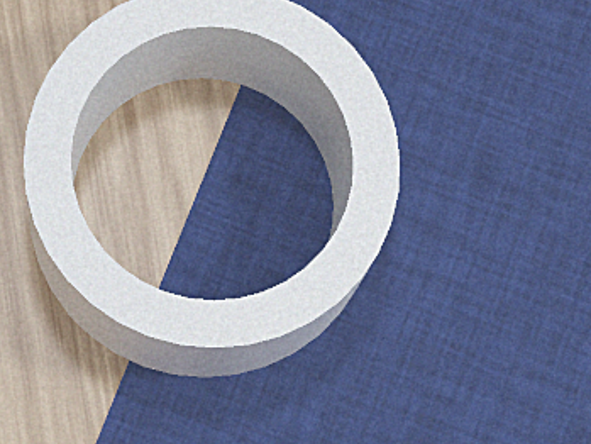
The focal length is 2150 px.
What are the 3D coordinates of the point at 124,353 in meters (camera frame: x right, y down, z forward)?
(-0.048, 0.037, 0.603)

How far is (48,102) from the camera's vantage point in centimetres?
57.5

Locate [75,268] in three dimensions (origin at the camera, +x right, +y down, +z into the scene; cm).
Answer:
(-5.8, 1.2, 56.6)

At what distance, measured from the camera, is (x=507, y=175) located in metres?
0.633

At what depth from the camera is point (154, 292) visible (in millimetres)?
566

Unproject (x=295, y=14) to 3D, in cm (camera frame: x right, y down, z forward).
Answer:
(0.0, -5.7, 58.8)

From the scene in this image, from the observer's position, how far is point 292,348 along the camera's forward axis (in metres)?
0.602

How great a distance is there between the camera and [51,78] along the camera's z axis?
0.577 meters

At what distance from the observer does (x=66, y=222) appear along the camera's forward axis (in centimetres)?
56.8

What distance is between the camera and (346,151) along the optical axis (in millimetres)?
591

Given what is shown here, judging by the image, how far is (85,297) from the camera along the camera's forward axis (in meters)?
0.564

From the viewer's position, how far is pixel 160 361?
59.6 centimetres
